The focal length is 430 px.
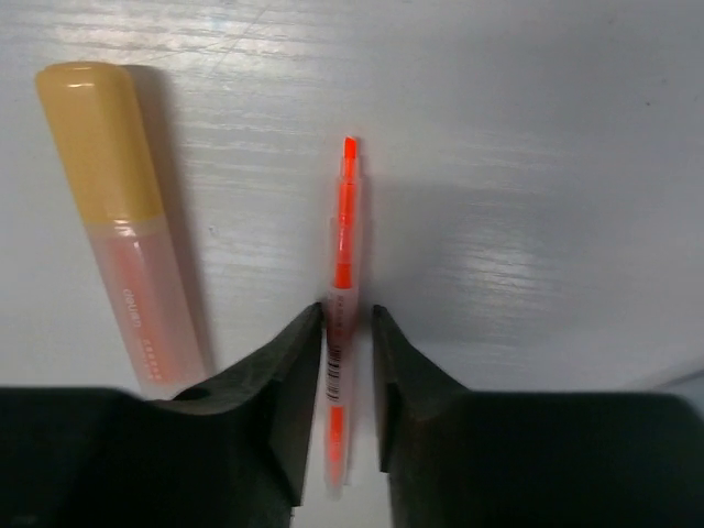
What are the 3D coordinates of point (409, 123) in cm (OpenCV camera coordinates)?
(1.4, -3.9, 12.2)

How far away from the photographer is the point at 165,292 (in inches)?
5.31

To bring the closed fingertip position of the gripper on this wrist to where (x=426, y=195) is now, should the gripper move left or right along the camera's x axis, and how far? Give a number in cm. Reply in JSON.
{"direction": "right", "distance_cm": 2.5}

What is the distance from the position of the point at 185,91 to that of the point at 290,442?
98 millimetres

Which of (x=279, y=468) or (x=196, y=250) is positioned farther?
(x=196, y=250)

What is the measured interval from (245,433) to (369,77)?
0.313 feet

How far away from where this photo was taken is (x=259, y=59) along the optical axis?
0.117m

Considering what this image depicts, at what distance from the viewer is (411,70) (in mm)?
117

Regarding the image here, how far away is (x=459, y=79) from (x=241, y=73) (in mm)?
60

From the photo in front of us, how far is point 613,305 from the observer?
142 mm

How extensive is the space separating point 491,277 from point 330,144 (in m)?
0.066

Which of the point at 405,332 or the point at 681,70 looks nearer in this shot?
the point at 681,70

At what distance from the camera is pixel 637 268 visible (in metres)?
0.137

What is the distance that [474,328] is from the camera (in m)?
0.148

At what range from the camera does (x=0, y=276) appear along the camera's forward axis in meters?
0.148

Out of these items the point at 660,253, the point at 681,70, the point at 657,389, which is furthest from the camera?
the point at 657,389

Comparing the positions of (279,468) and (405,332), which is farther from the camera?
(405,332)

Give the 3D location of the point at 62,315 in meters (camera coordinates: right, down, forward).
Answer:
(-0.108, 0.020, 0.153)

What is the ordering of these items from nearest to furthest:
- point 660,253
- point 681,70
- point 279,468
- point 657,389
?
point 279,468
point 681,70
point 660,253
point 657,389

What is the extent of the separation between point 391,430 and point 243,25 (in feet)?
0.350

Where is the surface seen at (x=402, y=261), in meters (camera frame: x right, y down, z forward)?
(0.013, 0.000, 0.139)

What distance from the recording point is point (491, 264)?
138 millimetres

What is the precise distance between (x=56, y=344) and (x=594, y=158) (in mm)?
194

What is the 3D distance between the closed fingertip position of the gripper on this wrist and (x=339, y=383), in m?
0.025

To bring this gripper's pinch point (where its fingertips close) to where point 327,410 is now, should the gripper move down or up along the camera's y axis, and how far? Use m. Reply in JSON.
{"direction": "down", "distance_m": 0.037}

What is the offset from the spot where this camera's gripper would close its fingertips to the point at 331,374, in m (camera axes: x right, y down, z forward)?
(-0.005, 0.021, 0.004)

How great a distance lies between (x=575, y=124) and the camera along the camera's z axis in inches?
4.73
